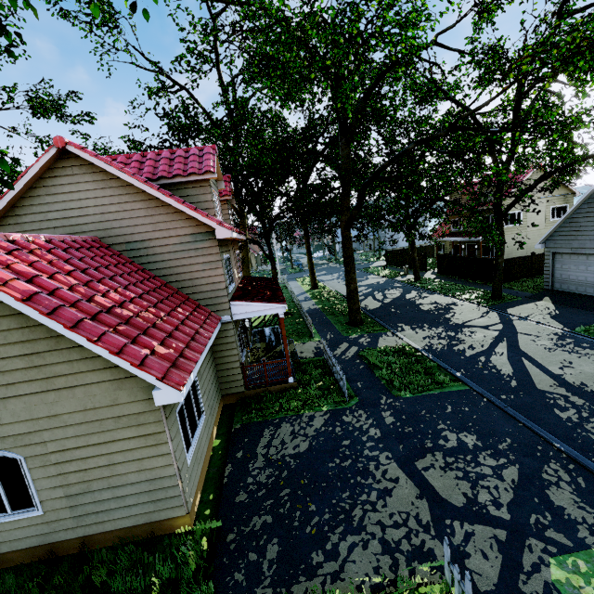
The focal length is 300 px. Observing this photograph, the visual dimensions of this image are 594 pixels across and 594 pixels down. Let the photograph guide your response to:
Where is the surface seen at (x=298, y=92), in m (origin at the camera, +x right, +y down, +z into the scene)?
(0.09, -13.40, 19.45)

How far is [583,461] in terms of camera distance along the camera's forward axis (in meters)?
6.96

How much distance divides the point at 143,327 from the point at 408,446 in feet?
24.2

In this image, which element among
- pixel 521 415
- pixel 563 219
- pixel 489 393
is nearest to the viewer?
pixel 521 415

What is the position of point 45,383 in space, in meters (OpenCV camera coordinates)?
(-4.66, 1.61, 5.52)

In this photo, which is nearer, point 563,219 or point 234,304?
point 234,304

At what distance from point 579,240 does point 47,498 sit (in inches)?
995

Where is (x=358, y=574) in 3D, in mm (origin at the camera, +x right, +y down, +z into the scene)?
(1068, 4795, 5141)

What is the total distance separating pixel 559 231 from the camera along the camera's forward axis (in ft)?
60.2

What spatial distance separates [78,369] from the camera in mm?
5531

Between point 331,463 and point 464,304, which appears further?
point 464,304

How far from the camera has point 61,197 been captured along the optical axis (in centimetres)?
940

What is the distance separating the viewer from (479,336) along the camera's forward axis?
48.7 feet

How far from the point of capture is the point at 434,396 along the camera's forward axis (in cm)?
1019

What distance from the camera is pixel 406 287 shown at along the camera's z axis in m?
28.5

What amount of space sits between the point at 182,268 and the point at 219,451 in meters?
5.99

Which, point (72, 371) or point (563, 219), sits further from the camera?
point (563, 219)

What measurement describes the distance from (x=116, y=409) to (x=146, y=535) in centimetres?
296

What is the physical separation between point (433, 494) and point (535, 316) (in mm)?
14674

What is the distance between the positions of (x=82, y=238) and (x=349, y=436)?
979 centimetres

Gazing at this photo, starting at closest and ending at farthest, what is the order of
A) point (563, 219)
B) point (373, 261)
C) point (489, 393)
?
point (489, 393), point (563, 219), point (373, 261)

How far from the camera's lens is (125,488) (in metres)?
6.05

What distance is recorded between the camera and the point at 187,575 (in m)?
5.41
